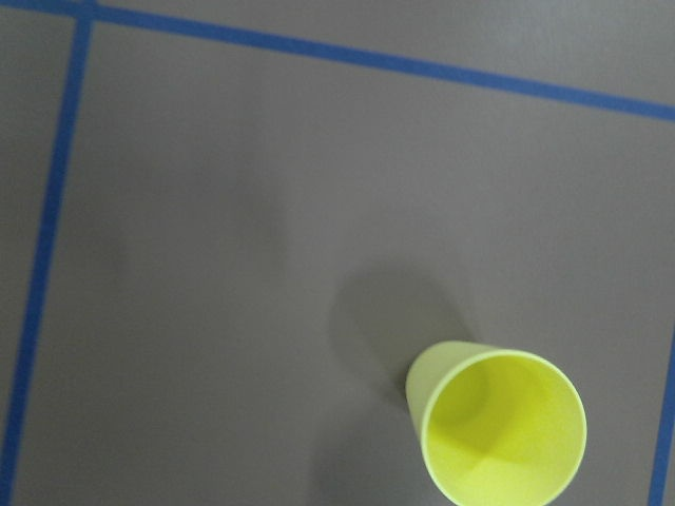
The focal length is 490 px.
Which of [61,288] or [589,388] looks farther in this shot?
[589,388]

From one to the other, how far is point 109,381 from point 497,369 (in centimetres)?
22.4

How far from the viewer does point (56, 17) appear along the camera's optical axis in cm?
27.7

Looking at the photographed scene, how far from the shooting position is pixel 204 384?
0.283 m

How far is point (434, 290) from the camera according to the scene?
292 mm

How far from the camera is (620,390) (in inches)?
11.87

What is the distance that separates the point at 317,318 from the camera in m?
0.288

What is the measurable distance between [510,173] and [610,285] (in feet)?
0.302

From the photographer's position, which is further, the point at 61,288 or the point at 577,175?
the point at 577,175

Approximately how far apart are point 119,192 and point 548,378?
25.3 cm

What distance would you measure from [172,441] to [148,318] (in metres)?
0.072

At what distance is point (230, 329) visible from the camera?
0.284 m

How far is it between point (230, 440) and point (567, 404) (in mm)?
184

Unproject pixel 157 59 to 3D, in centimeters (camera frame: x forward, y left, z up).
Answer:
(28.0, 10.3, 11.2)

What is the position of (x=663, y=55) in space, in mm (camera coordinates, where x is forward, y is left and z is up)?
(304, -203, 125)

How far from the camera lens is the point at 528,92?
11.67 inches

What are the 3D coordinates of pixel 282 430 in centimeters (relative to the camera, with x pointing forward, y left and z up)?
(28.7, 3.3, -10.2)

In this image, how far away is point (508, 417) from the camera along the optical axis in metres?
0.276

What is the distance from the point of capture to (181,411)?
283 mm

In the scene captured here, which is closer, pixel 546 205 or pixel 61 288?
pixel 61 288

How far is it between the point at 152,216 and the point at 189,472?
0.150 meters
